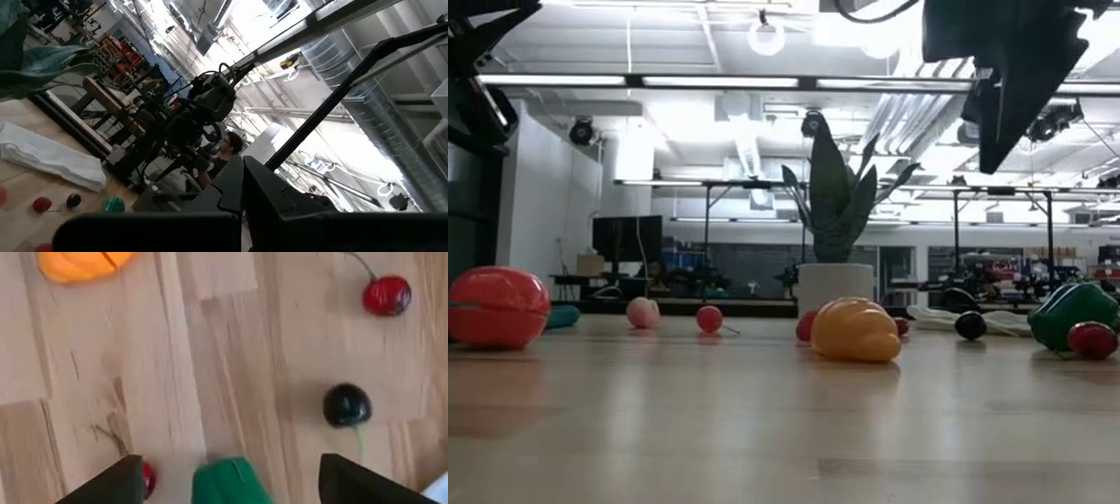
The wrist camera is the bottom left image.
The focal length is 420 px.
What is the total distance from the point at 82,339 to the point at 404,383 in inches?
7.50

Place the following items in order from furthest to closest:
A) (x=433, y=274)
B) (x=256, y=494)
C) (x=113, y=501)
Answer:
(x=433, y=274)
(x=256, y=494)
(x=113, y=501)

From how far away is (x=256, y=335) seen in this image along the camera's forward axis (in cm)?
24.8

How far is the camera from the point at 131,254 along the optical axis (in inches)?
9.55

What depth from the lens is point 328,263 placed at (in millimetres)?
246

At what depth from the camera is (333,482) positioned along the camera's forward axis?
0.312 ft

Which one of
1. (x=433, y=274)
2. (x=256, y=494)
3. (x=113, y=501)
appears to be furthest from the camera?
(x=433, y=274)

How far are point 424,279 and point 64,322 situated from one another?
210 millimetres

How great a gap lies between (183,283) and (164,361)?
4.7cm

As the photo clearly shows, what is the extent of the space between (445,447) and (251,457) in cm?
11.1

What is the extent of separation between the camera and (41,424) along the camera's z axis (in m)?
0.253

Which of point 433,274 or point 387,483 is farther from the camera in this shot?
point 433,274

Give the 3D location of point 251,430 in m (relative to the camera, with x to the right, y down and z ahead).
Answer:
(0.016, 0.032, 0.249)

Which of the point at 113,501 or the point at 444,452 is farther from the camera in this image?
the point at 444,452

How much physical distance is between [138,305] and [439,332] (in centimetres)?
17.3

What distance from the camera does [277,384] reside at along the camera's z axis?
0.248m

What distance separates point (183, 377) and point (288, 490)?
9.1 cm

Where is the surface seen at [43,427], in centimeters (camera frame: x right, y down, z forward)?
(-11.2, 3.1, 25.3)

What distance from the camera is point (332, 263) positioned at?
24.6 centimetres

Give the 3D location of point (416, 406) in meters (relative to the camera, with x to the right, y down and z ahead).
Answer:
(0.109, 0.017, 0.246)

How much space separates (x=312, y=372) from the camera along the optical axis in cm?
24.8

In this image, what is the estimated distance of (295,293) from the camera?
0.811 ft

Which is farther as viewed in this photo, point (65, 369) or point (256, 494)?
point (65, 369)
